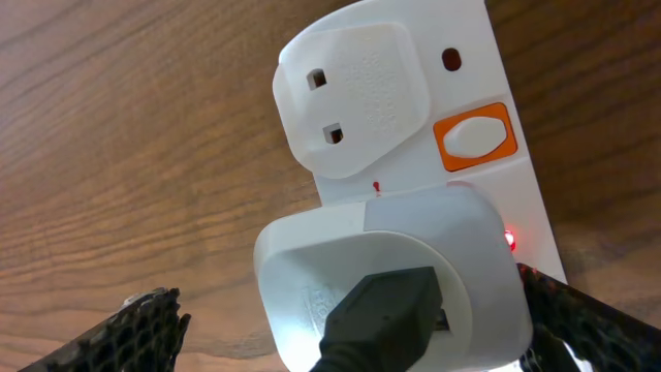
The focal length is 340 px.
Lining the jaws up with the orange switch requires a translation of 0.042 meters to the right and 0.044 meters up.
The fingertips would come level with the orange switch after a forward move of 0.022 meters.
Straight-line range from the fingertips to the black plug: 0.043 meters.
